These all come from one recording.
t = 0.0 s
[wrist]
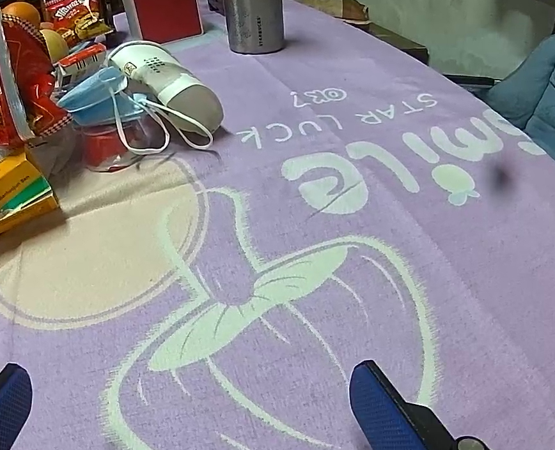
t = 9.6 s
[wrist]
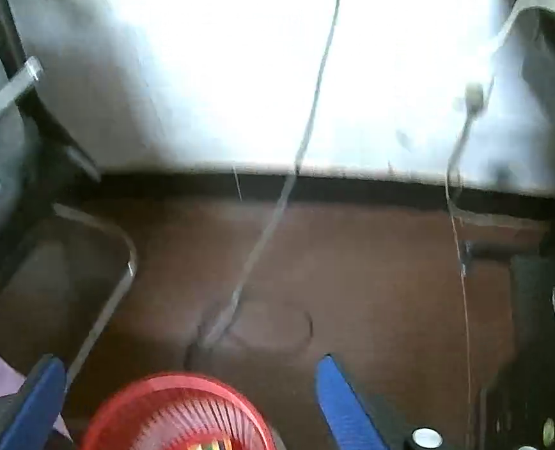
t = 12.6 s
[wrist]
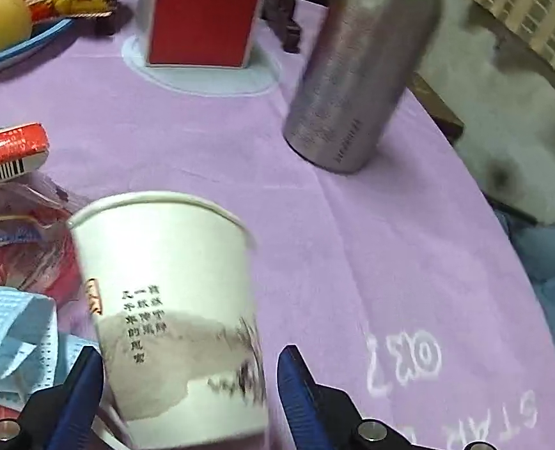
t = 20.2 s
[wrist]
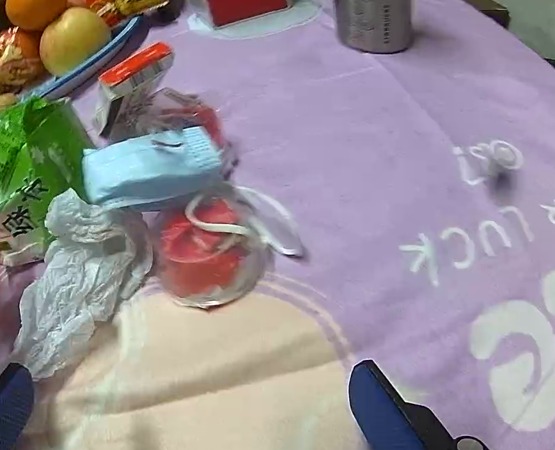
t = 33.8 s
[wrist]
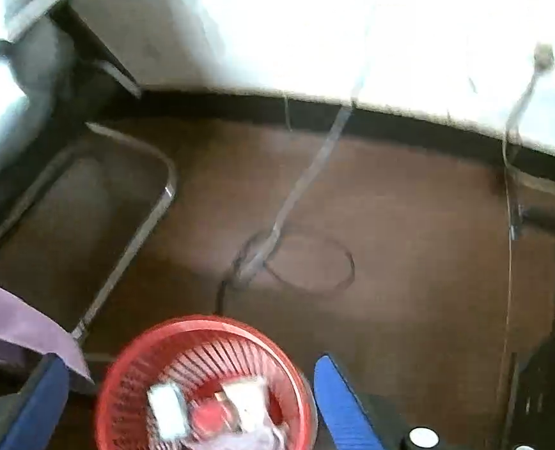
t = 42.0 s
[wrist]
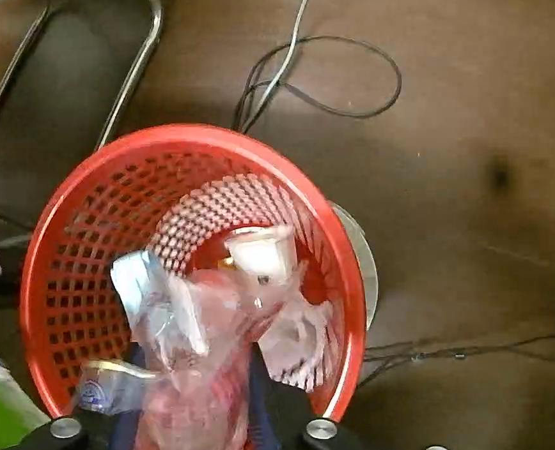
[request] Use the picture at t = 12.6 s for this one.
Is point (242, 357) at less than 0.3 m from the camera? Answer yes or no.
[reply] Yes
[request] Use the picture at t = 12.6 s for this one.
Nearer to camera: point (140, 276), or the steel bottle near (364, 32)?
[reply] Point (140, 276)
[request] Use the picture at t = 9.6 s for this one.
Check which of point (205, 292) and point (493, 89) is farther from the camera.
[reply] Point (205, 292)
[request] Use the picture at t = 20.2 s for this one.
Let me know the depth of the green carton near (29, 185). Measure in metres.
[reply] Roughly 0.182 m
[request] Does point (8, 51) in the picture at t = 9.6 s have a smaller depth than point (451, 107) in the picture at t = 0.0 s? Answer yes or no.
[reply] No
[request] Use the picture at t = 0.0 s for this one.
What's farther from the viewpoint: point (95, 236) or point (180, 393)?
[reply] Point (95, 236)
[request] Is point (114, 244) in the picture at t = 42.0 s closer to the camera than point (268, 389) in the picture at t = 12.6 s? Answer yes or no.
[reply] No
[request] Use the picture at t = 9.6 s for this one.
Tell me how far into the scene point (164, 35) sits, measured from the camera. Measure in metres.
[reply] Roughly 0.726 m
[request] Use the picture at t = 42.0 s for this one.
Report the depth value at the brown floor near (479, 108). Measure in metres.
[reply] Roughly 0.567 m
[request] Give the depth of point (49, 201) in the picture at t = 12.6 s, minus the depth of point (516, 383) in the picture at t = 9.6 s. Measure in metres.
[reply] -0.455 m
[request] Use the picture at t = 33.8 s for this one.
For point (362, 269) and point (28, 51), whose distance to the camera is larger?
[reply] Point (362, 269)
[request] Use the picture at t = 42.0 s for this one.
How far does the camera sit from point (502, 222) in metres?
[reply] Roughly 0.542 m
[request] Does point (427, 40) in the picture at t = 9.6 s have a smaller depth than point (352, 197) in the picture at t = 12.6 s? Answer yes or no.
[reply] No
